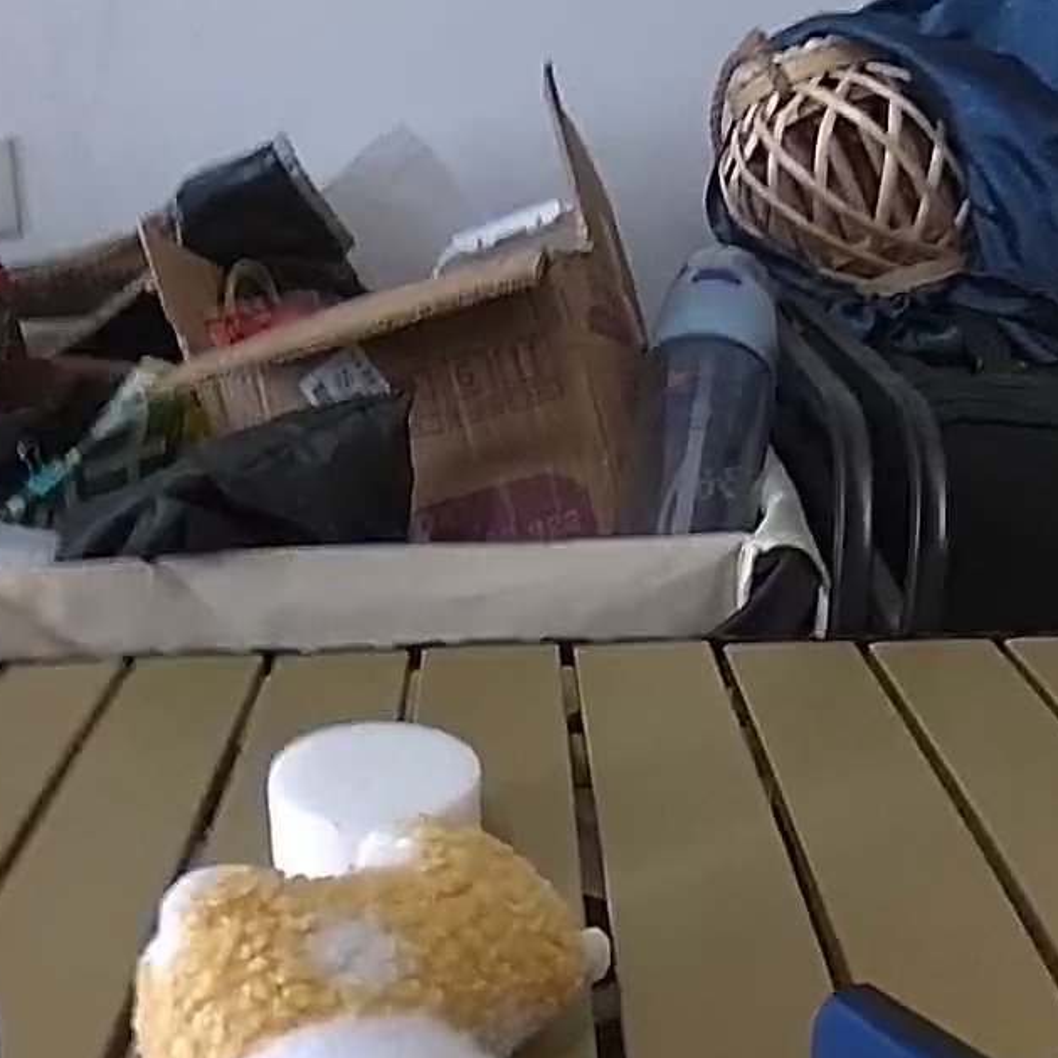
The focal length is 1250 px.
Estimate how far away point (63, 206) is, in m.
0.98
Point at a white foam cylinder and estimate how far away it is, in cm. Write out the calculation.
Position in the image: (354, 779)
Edges: (267, 808), (479, 782)
Size in the image = sqrt((479 - 267)^2 + (808 - 782)^2) = 214 px
Real size ≈ 5.9 cm
Distance = focal length * real size / size in the image = 1250 * 5.9 / 214 = 34.5 cm
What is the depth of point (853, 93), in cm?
77.3
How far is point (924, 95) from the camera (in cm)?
74.9
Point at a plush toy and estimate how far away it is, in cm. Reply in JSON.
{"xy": [325, 1030], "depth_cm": 22.4}
